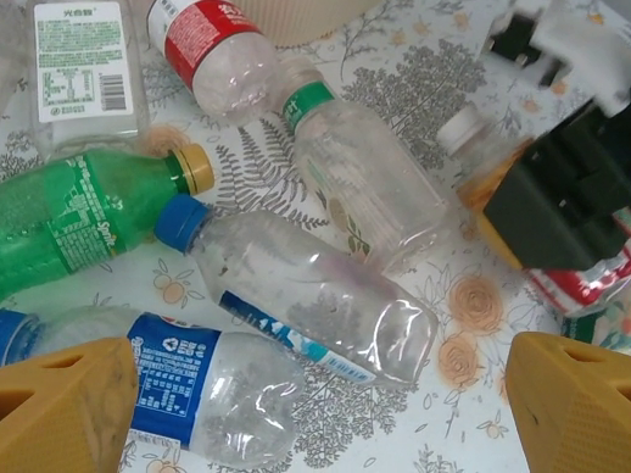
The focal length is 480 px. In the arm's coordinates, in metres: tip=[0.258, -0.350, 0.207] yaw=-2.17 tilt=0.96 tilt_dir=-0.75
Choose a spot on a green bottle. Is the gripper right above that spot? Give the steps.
Green bottle: at (66, 216)
Where the gripper would land: (257, 406)
Error right in the image ≈ -0.100 m
Error up in the image ≈ 0.084 m
Image right, in the arm's axes = (cos(yaw), sin(yaw)) = (cos(-2.17), sin(-2.17)) = (-0.564, -0.826)
Image up, in the arm's axes = (-sin(yaw), cos(yaw)) = (0.826, -0.564)
Move = error right × image right + error up × image up = -0.100 × (-0.564, -0.826) + 0.084 × (0.826, -0.564) = (0.126, 0.035) m
Goal = tip + move = (0.258, -0.350) + (0.126, 0.035) = (0.384, -0.315) m
Distance to move = √(0.126² + 0.035²) = 0.131 m
Lined up (within 0.02 m)? 0.131 ≥ 0.02, so no
